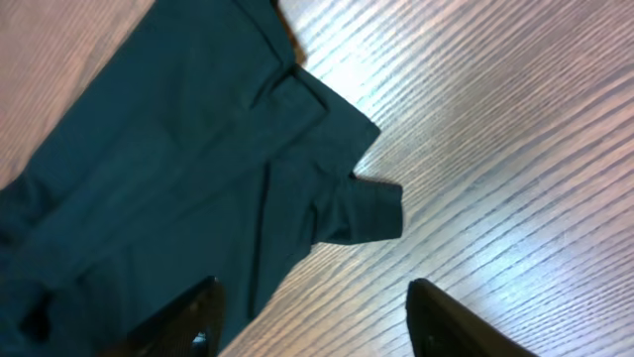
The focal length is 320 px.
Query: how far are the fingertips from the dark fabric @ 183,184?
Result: 22.3 cm.
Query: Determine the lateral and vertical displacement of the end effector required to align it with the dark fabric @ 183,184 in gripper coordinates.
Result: 11.7 cm left, 5.3 cm down.
